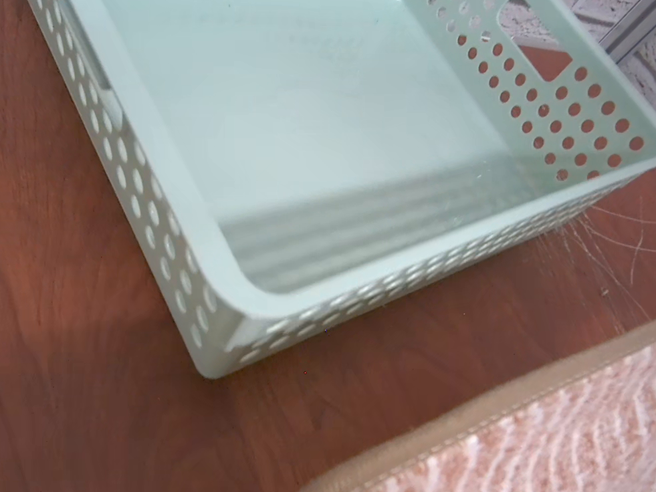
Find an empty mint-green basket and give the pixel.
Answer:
[156,216]

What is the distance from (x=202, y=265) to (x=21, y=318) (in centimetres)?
9.9

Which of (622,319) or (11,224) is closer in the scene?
(11,224)

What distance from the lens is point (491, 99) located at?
39.4 centimetres

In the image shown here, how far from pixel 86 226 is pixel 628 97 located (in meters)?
0.350

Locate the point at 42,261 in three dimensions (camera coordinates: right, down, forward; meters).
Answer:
(-0.120, 0.006, 0.181)

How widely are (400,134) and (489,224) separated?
6.32 inches

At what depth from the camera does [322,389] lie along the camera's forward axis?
20.4 centimetres

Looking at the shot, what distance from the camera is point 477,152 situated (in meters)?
0.357

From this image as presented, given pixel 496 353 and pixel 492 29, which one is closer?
pixel 496 353

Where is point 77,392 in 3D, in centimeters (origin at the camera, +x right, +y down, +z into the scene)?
(-9.6, 5.3, 16.0)

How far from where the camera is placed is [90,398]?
0.160 metres

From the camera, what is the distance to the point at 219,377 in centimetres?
18.6

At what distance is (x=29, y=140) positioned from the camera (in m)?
0.208

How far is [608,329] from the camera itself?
32.3 centimetres

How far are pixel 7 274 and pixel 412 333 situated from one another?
19.3 centimetres

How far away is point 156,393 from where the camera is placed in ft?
0.563

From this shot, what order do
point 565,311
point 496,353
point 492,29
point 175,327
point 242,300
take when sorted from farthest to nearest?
1. point 492,29
2. point 565,311
3. point 496,353
4. point 175,327
5. point 242,300
